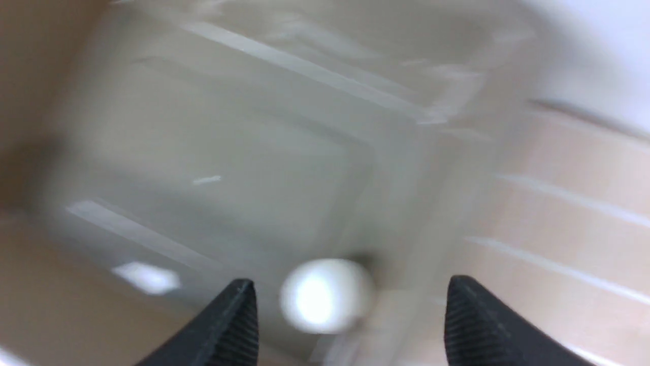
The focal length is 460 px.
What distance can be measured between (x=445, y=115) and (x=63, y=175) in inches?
9.64

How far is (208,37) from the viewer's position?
29.7 centimetres

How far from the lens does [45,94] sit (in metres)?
0.306

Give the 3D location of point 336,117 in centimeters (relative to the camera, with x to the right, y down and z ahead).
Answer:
(0.1, -4.5, 28.1)

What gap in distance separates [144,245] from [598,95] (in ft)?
0.899

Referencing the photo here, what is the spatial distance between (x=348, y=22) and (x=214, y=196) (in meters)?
0.136

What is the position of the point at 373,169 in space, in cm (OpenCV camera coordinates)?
(2.3, -1.3, 27.5)

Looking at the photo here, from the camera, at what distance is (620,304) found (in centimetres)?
25.3

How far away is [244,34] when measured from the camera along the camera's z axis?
0.290 meters

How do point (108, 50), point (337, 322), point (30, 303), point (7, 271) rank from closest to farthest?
point (337, 322) < point (30, 303) < point (7, 271) < point (108, 50)

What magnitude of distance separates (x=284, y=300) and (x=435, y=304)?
0.290 ft

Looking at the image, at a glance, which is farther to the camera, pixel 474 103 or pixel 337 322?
pixel 474 103

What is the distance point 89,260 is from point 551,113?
293 millimetres

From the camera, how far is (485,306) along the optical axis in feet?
0.314

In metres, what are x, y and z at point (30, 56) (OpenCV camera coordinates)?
(-0.190, -0.084, 0.287)

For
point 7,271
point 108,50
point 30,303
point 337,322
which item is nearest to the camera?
point 337,322

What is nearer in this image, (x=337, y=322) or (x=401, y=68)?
(x=337, y=322)

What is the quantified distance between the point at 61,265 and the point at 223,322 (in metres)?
0.247

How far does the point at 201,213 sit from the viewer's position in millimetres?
286

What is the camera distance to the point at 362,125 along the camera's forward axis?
27.9cm

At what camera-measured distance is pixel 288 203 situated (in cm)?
28.0

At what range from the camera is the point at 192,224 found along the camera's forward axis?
28.6 centimetres

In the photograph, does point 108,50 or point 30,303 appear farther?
point 108,50
